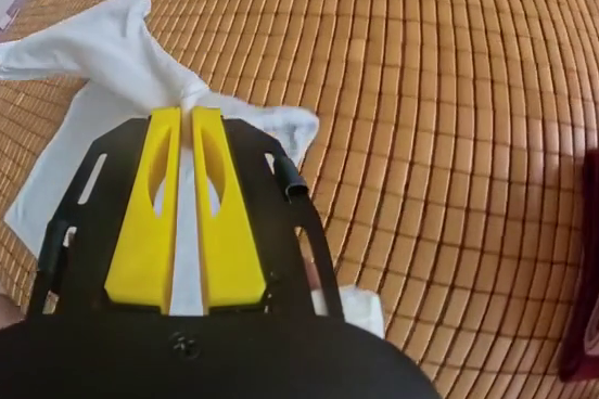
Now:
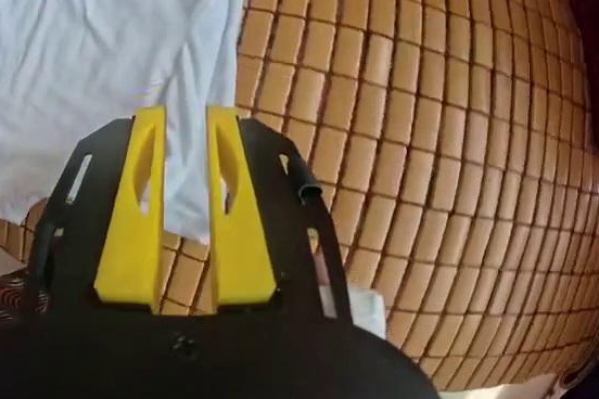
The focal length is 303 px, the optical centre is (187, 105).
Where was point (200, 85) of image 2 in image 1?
hidden
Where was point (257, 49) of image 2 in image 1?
hidden
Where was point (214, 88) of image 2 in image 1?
hidden
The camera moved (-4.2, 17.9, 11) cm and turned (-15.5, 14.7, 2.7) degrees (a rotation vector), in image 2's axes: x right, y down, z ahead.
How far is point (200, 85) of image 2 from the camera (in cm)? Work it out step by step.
Same point in image 1: hidden, so can't triangulate
Estimated depth ≈ 23.8 cm
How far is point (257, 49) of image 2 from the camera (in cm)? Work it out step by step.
Same point in image 1: hidden, so can't triangulate
Estimated depth ≈ 24.2 cm
